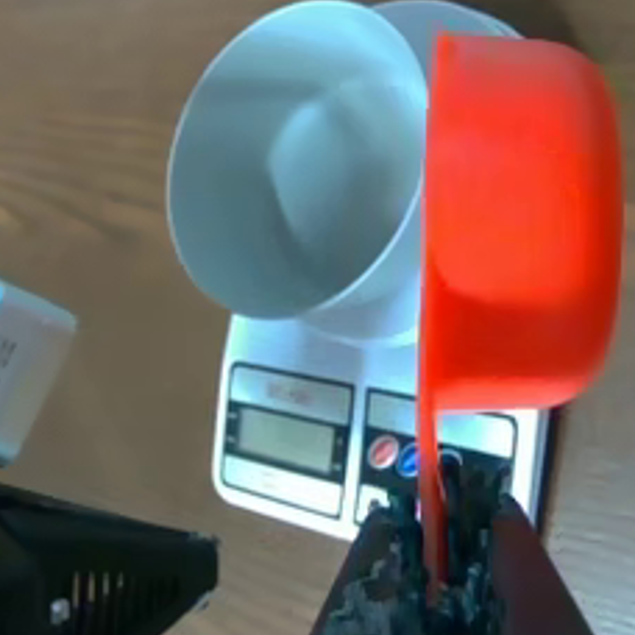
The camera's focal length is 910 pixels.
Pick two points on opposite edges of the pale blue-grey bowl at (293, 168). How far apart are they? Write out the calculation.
Actual size ≈ 11.7 cm
Opposite edges: (285, 317), (306, 0)
Size in the image = √((306 - 285)² + (317 - 0)²) = 318 px
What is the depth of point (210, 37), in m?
0.484
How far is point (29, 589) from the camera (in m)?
0.213
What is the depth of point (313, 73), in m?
0.363
